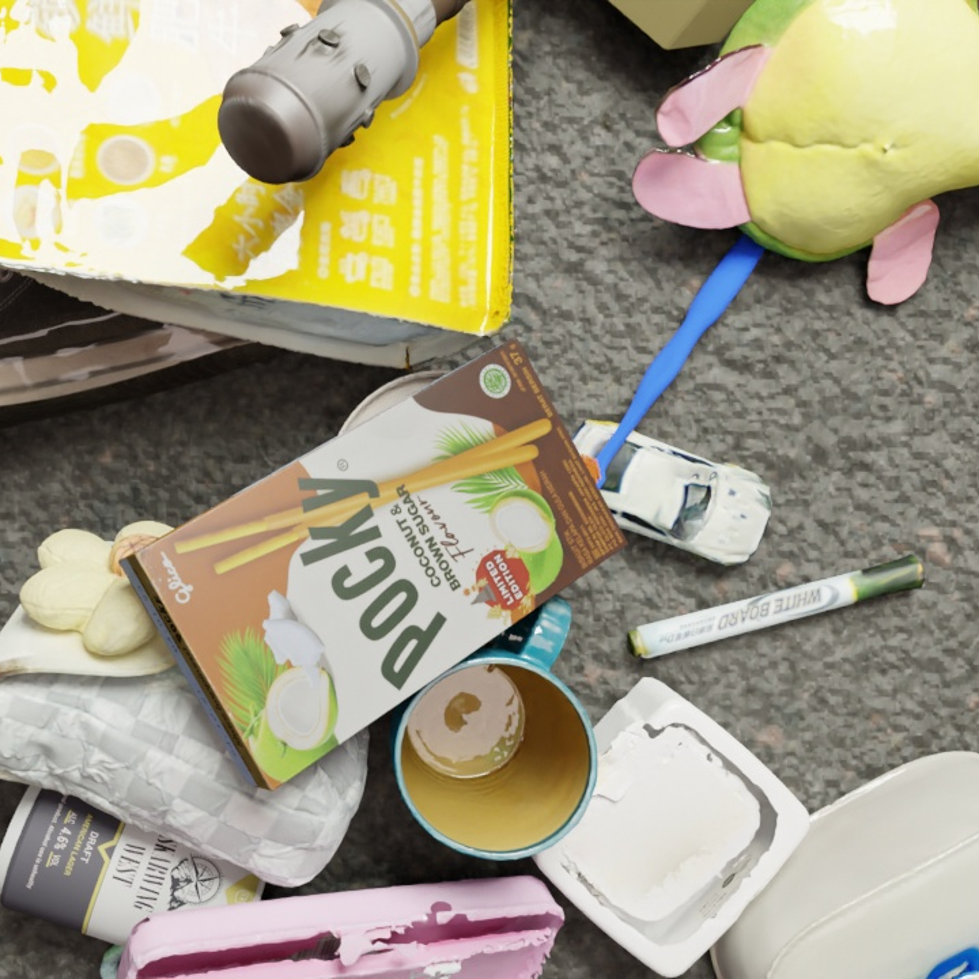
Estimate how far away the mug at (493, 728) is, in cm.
55.6
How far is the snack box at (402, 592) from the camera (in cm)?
50.5
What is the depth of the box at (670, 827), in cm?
57.6
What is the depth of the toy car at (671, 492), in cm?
59.5
